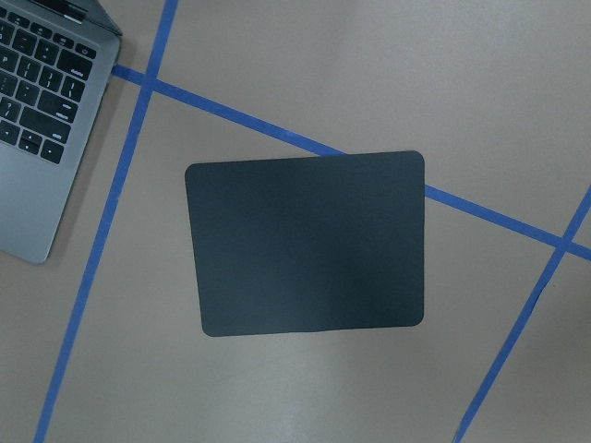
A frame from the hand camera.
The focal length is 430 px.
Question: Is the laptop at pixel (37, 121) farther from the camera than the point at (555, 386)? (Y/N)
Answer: N

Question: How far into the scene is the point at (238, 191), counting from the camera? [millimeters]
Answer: Looks like 377 mm.

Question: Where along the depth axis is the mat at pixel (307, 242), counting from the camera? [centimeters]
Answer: About 38.7 cm from the camera.

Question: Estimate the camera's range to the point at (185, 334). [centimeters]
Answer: Its depth is about 40.7 cm.

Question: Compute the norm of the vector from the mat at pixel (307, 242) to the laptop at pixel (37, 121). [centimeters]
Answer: ~25.1 cm

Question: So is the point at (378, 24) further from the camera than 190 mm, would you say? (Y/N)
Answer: Y

